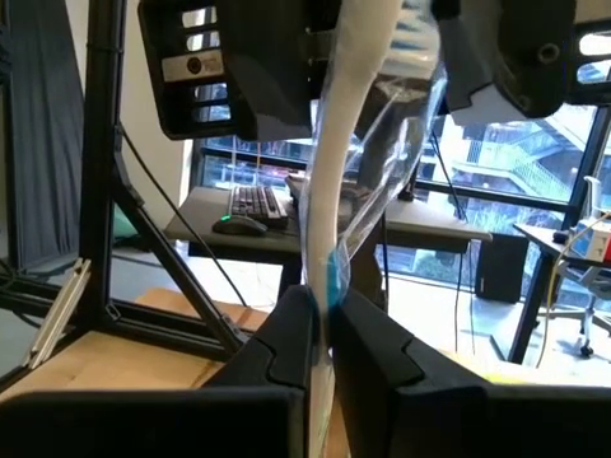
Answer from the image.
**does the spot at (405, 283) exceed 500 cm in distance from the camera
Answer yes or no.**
No

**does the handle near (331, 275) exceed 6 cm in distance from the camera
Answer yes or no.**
Yes

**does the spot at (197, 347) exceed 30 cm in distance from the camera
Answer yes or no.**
Yes

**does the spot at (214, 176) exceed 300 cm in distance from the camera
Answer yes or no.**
Yes

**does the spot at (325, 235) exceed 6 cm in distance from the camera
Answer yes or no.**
Yes

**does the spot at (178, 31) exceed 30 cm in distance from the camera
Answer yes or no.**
No

